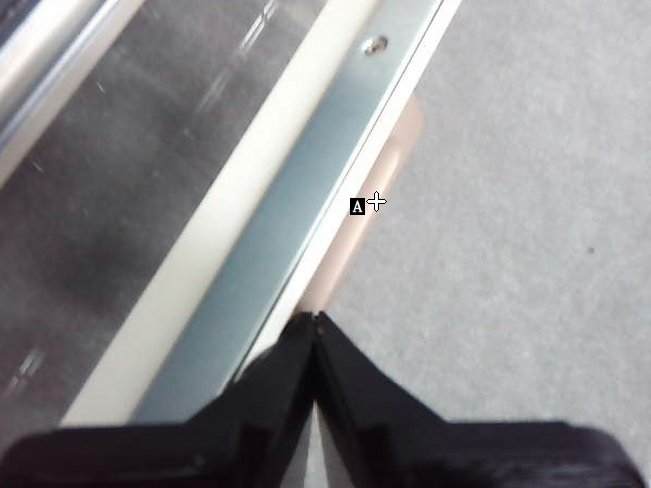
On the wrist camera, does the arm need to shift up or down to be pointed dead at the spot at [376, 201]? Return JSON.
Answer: {"result": "up"}
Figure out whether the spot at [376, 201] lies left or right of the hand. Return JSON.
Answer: {"result": "right"}
